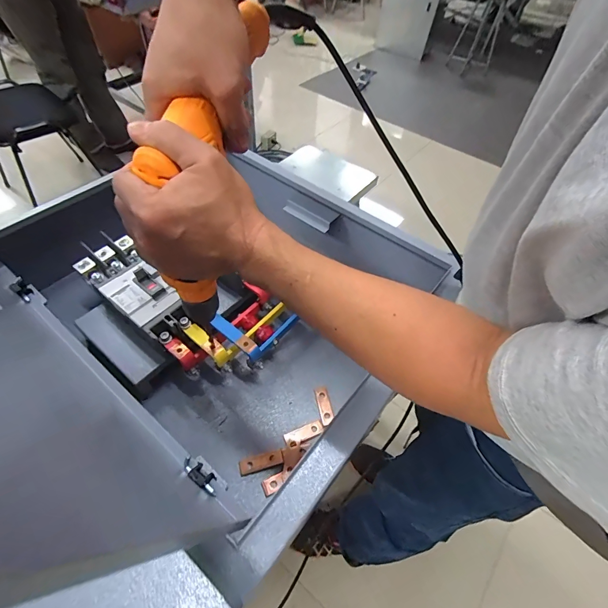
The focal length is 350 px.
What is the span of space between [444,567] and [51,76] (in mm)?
2495

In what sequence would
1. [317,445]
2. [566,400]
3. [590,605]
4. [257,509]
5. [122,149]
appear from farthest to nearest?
[122,149] > [590,605] > [257,509] > [317,445] > [566,400]

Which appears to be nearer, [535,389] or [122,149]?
[535,389]

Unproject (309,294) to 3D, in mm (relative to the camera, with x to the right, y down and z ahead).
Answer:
(4, -7, 271)

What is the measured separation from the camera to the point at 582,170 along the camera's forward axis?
0.171 metres

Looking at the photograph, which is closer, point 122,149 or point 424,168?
point 122,149

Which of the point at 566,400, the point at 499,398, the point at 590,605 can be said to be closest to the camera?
the point at 566,400

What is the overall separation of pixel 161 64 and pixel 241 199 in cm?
10.6

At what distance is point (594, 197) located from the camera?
15.8 cm

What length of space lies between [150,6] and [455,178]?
1.921 metres

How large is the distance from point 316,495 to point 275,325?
0.314m

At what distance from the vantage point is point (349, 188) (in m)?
1.347

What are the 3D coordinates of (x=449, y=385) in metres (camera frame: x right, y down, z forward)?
(0.104, 0.058, 0.248)

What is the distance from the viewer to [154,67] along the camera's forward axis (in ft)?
0.822

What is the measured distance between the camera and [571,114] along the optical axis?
7.80 inches

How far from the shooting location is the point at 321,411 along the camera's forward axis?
533 mm

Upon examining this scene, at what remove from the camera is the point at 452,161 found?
2304 mm

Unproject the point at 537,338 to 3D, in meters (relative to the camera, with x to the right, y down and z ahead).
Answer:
(0.136, 0.020, 0.204)

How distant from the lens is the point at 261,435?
0.513 meters

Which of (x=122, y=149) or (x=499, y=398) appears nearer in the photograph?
(x=499, y=398)

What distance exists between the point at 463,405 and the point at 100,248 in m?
0.582

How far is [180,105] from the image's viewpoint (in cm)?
25.9

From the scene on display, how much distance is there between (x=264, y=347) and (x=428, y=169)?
2.241 metres
